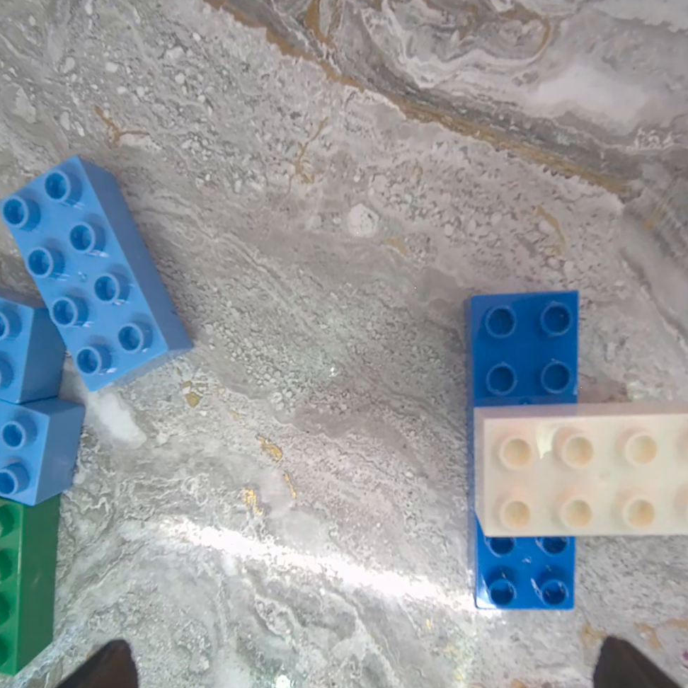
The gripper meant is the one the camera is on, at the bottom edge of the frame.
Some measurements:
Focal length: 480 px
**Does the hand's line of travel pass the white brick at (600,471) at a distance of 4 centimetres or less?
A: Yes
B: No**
B: No

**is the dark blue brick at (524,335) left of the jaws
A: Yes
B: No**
B: No

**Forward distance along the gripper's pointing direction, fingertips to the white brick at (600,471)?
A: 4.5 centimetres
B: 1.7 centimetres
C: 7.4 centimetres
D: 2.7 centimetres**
A: 4.5 centimetres

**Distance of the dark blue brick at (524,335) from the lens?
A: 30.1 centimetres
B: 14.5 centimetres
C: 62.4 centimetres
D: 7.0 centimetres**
B: 14.5 centimetres

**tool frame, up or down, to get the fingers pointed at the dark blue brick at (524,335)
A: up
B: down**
A: up

